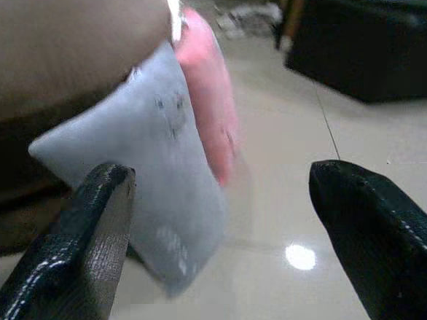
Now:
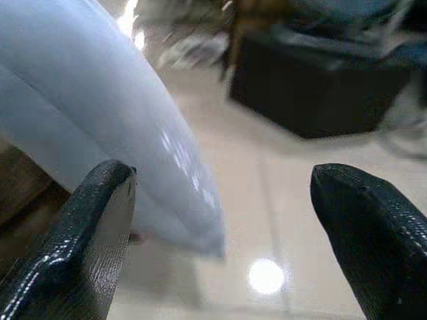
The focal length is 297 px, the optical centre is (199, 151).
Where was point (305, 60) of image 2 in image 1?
[379, 15]
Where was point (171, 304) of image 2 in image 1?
[251, 247]
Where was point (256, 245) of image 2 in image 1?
hidden
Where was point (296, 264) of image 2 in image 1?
hidden
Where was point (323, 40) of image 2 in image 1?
out of view
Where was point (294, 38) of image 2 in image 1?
out of view
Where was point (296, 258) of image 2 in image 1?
hidden
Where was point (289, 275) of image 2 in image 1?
hidden
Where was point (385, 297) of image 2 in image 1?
on the gripper
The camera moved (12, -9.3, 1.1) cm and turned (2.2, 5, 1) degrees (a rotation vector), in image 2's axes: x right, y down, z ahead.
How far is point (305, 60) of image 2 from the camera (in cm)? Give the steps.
Same point in image 1: (379, 15)
Lens distortion: small
With the camera's turn undone = (379, 15) rotated by (-2.2, -5, -1) degrees = (341, 32)
Shift in x = 341 - 305 = 36 px
Pixels from centre = 341 - 199 = 142 px
Depth = (focal length * move right - pixels from centre * move ahead) / shift = (297 * 12 - 142 * 1.1) / 36 = (3564 - 156.2) / 36 = 3407.8 / 36 = 94.7 cm
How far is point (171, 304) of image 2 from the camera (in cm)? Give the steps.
Same point in image 1: (251, 247)
Lens distortion: small
With the camera's turn undone = (251, 247) rotated by (-2.2, -5, -1) degrees = (227, 258)
Shift in x = 227 - 171 = 56 px
Pixels from centre = 227 - 199 = 28 px
Depth = (focal length * move right - pixels from centre * move ahead) / shift = (297 * 12 - 28 * 1.1) / 56 = (3564 - 30.8) / 56 = 3533.2 / 56 = 63.1 cm
